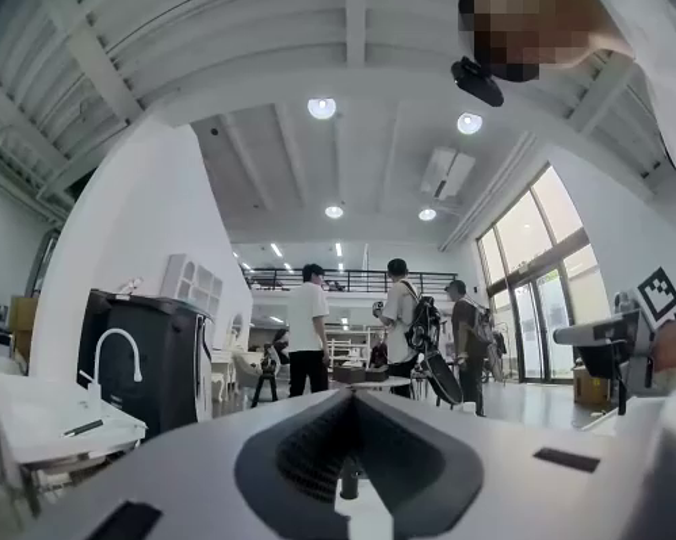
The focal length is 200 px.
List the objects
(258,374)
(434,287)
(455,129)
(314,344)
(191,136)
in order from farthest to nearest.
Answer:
(434,287)
(455,129)
(191,136)
(314,344)
(258,374)

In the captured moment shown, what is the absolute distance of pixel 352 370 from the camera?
3.883 feet

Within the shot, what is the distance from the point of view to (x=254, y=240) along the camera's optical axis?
6945 millimetres

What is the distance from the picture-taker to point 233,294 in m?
3.607

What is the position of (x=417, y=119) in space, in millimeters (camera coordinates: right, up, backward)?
(1685, 3351, -3832)

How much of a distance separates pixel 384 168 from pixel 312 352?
507.7cm

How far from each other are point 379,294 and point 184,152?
18.105 feet

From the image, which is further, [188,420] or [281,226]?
[281,226]

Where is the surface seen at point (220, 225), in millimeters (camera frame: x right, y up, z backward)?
(-1982, 784, -3217)

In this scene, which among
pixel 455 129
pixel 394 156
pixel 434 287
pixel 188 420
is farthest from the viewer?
pixel 434 287

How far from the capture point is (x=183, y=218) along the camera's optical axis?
2347 millimetres

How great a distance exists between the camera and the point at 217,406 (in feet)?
6.618

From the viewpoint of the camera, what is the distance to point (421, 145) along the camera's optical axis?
4331 mm

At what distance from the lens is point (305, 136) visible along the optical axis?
183.74 inches

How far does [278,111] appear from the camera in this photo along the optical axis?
13.419 feet

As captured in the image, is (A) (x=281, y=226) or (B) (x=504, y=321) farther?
(A) (x=281, y=226)

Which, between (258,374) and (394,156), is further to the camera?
(394,156)

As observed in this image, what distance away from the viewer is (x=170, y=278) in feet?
6.880

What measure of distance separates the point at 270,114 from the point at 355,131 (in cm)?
204.6

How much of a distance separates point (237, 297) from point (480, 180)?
634.9cm

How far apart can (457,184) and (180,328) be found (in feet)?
19.412

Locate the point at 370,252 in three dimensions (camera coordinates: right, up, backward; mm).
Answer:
(1117, 622, -7013)

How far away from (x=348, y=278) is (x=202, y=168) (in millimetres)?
4793
